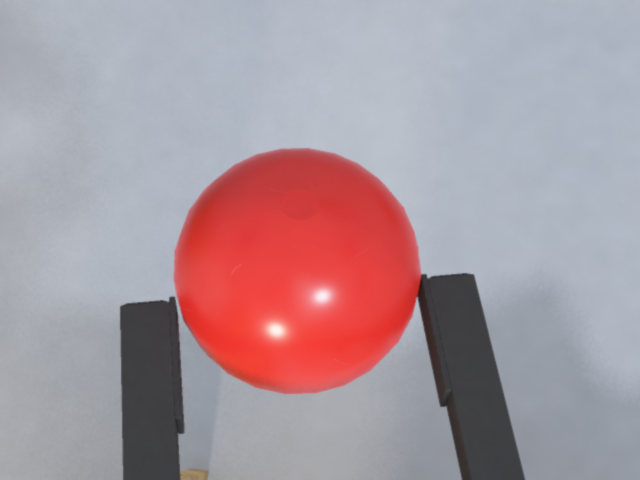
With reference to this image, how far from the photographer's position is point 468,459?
25.4cm

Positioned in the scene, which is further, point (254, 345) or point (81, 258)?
point (81, 258)

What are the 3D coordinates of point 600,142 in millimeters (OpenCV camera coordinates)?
(328, -114, 1161)

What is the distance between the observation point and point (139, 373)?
0.866 feet

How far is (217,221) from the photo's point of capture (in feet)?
0.853

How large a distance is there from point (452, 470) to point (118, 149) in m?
0.529

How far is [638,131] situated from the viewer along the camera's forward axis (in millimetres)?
1164

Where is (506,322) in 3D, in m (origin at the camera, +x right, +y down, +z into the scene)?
(0.211, 0.093, 1.123)

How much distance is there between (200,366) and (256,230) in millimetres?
881

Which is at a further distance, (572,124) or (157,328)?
(572,124)

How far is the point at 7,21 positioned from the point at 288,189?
1.029m

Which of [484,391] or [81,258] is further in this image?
[81,258]

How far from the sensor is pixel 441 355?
0.270 m

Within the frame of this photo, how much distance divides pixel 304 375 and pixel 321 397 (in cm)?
85.8

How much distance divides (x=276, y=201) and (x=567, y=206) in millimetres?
939

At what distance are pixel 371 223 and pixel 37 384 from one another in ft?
3.045

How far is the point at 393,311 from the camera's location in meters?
0.263

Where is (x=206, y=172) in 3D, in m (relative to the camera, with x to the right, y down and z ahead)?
(-0.132, -0.079, 1.155)

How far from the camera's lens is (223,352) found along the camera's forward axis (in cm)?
26.4

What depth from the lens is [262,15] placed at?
119.0 centimetres

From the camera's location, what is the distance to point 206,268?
0.847ft
